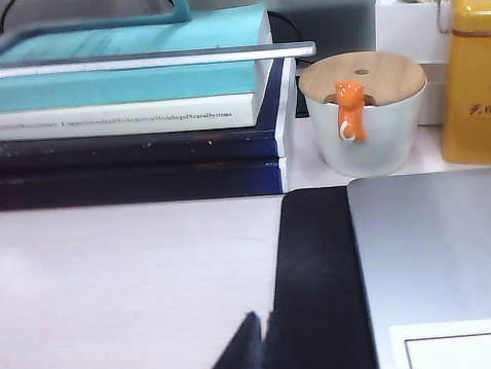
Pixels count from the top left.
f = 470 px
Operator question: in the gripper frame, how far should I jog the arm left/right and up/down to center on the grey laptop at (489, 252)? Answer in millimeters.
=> 114 mm right; 125 mm down
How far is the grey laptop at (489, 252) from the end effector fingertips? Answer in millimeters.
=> 222 mm
